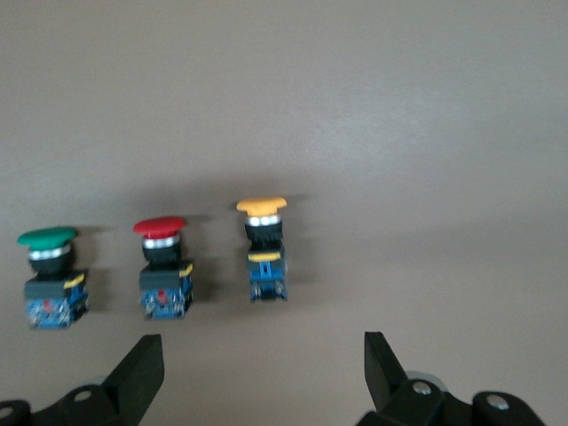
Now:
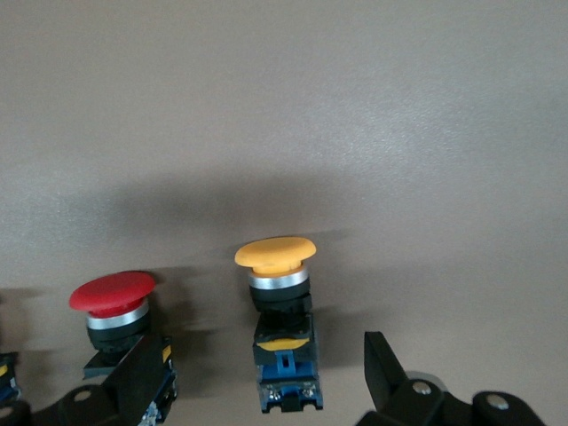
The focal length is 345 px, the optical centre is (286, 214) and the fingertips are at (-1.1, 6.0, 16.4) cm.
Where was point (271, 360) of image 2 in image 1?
[256, 268]
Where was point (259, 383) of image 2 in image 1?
[249, 282]
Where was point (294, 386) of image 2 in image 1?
[270, 284]
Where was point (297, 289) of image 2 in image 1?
[274, 226]
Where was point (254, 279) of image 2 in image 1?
[247, 219]
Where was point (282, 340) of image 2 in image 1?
[263, 255]
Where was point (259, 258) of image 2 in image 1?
[251, 206]
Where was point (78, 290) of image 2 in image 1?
[137, 224]
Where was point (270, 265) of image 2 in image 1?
[257, 209]
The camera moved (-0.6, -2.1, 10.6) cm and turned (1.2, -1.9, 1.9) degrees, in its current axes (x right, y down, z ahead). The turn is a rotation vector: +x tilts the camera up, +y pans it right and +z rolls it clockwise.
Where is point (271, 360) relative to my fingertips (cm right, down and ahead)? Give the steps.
Match in image 1: (256, 268)
Lens distortion: small
Corrected for the turn = (256, 268) rotated by (-1.2, 1.9, -1.9) degrees = (269, 276)
Parallax in y = 276 - 360 = -84 px
Pixels from centre = 276 - 214 = 62 px
Depth = (focal length × move down - pixels from centre × move ahead) / parallax = (345 × (-2.1) - 62 × 10.6) / (-84) = (-724.5 - 657.2) / (-84) = -1381.7 / (-84) = 16.4 cm
Right of the camera = (x - centre x) × depth / focal length = (271 - 286) × 16.4 / 345 = -0.7 cm
Down from the camera = (y - centre y) × depth / focal length = (360 - 214) × 16.4 / 345 = 6.9 cm
From the fingertips = (right, down, depth) - fingertips = (-0.7, 6.9, 16.4) - (-1.1, 6.0, 16.4) = (0.4, 0.9, 0.0) cm
Between the fingers? maybe
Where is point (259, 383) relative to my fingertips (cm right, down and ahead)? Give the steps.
Match in image 1: (249, 282)
Lens distortion: small
Corrected for the turn = (249, 282) rotated by (-1.2, 1.9, -1.9) degrees = (263, 290)
Parallax in y = 290 - 383 = -93 px
Pixels from centre = 290 - 214 = 76 px
Depth = (focal length × move down - pixels from centre × move ahead) / parallax = (345 × (-2.1) - 76 × 10.6) / (-93) = (-724.5 - 805.6) / (-93) = -1530.1 / (-93) = 16.5 cm
Right of the camera = (x - centre x) × depth / focal length = (259 - 286) × 16.5 / 345 = -1.3 cm
Down from the camera = (y - centre y) × depth / focal length = (383 - 214) × 16.5 / 345 = 8.1 cm
From the fingertips = (right, down, depth) - fingertips = (-1.3, 8.1, 16.5) - (-1.1, 6.0, 16.4) = (-0.2, 2.1, 0.1) cm
Between the fingers? no
